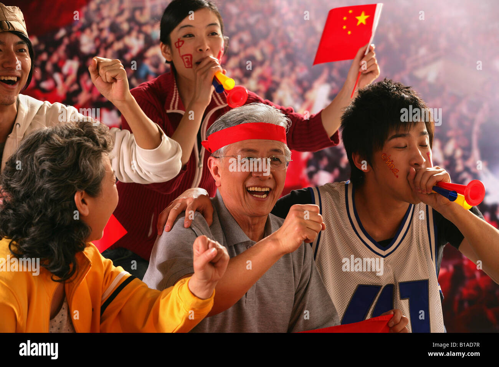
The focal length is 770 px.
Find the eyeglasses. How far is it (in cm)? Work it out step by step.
Position in the image: (270, 161)
Endpoints: (213, 157), (291, 161)
Apparent span = √((291 - 213)² + (161 - 157)²) = 78 px
True span ≈ 15.7 cm
Distance from the camera = focal length · true span / apparent span = 770 · 15.7 / 78 = 155.0 cm
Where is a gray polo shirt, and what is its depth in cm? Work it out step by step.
Position in the image: (266, 296)
Endpoints: (157, 239), (338, 319)
Apparent span = √((338 - 157)² + (319 - 239)²) = 198 px
True span ≈ 39.6 cm
Distance from the camera = focal length · true span / apparent span = 770 · 39.6 / 198 = 154.0 cm
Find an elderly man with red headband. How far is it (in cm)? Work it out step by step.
Position in the image: (251, 232)
Endpoints: (237, 109), (263, 330)
Apparent span = √((263 - 237)² + (330 - 109)²) = 223 px
True span ≈ 44.6 cm
Distance from the camera = focal length · true span / apparent span = 770 · 44.6 / 223 = 154.0 cm
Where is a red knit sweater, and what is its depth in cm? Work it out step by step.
Position in the image: (168, 117)
Endpoints: (114, 211), (319, 113)
Apparent span = √((319 - 114)² + (211 - 113)²) = 227 px
True span ≈ 55.4 cm
Distance from the camera = focal length · true span / apparent span = 770 · 55.4 / 227 = 187.9 cm
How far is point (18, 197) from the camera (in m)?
1.321
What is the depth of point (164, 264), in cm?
145.8
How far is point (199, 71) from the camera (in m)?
1.807
